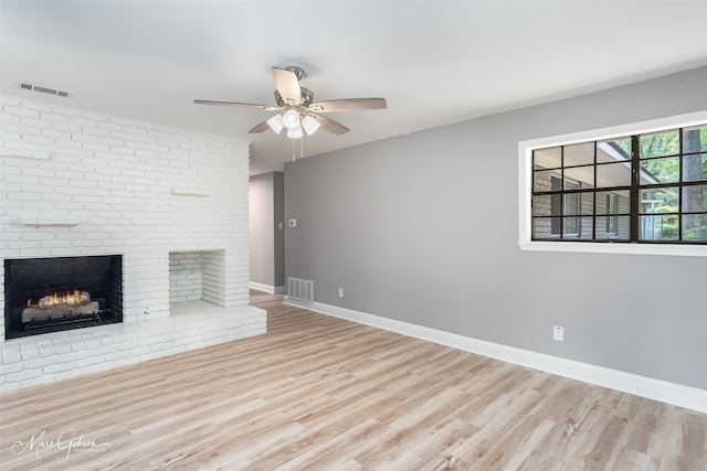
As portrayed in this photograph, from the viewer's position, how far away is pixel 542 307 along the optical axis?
3404mm

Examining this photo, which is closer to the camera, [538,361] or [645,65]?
[645,65]

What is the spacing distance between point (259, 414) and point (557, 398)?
7.61 feet

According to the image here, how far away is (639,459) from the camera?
2.12 metres

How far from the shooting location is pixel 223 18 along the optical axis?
2010 millimetres

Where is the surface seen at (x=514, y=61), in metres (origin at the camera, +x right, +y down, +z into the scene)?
(1.14, -1.24, 2.54)

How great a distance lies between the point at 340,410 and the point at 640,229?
2855 mm

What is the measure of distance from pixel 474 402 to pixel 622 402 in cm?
115

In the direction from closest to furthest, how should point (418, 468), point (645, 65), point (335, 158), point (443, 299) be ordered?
point (418, 468)
point (645, 65)
point (443, 299)
point (335, 158)

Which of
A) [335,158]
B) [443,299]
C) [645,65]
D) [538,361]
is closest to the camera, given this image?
[645,65]

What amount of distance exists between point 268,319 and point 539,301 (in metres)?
3.58

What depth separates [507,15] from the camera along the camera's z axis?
6.56ft

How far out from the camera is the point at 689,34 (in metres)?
2.20

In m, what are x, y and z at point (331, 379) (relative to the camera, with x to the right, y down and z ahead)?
(-0.19, 1.28, 3.17)

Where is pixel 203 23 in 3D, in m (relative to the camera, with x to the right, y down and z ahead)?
(-0.86, -1.23, 2.06)

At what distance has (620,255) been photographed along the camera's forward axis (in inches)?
118

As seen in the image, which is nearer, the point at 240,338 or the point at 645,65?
the point at 645,65

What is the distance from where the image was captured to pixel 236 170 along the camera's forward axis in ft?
15.6

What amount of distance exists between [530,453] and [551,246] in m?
1.87

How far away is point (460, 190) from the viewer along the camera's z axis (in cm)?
398

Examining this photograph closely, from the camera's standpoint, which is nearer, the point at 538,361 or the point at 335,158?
the point at 538,361

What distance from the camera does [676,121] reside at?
8.89 ft

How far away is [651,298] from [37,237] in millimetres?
5408
